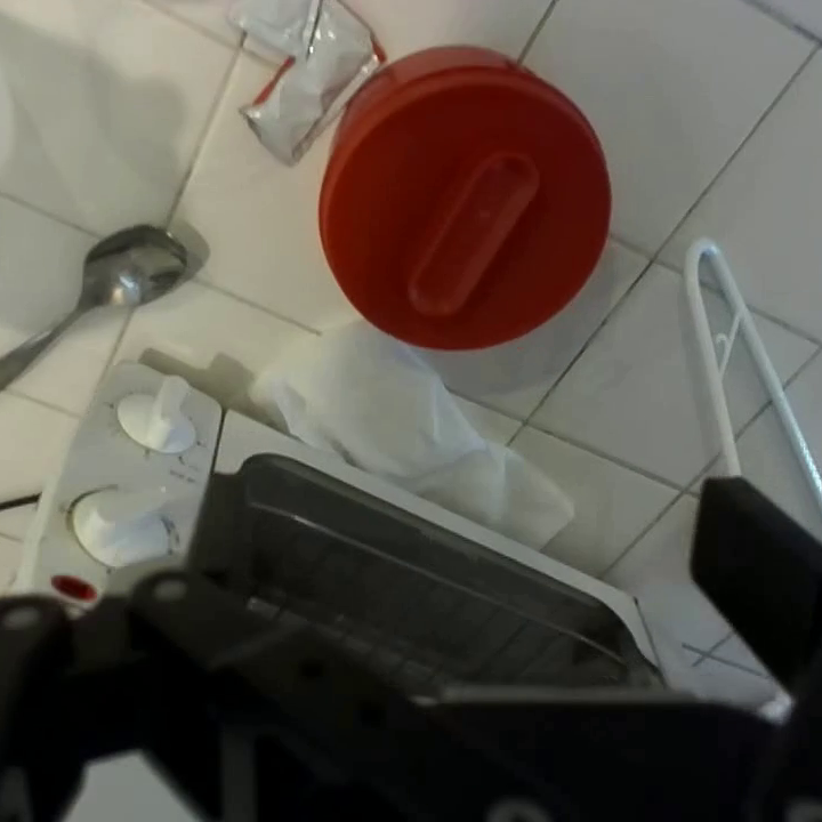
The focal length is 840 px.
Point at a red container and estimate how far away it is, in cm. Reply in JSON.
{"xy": [466, 186], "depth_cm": 32.3}
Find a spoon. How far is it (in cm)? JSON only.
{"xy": [136, 264], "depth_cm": 40.0}
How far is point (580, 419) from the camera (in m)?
0.472
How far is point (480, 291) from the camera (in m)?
0.359
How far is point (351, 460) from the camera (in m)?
0.468
